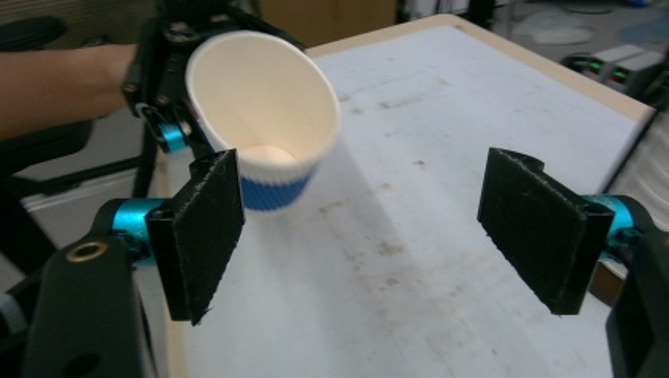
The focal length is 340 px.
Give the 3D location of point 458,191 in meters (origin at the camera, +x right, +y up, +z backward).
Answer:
(0.120, -0.003, -0.332)

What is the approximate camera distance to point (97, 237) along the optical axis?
0.225 feet

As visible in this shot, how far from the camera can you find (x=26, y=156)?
0.37 meters

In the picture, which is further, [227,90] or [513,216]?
[227,90]

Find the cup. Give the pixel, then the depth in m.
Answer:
[265,118], 0.193 m

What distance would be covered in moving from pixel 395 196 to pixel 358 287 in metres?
0.10

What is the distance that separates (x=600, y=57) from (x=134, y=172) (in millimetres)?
2015

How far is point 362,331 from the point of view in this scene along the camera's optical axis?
0.807 ft

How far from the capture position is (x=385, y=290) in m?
0.27

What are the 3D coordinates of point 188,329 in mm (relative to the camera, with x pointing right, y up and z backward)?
(-111, -108, -260)

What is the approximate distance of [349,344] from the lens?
0.791 feet

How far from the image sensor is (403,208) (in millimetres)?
323

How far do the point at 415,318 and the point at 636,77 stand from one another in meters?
1.69

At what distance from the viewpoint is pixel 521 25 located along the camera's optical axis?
2.08 metres

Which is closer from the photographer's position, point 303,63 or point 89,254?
point 89,254

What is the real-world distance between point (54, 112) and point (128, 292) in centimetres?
34.1

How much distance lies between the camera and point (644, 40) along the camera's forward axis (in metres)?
1.82

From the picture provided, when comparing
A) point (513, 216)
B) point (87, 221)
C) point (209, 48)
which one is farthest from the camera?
point (87, 221)
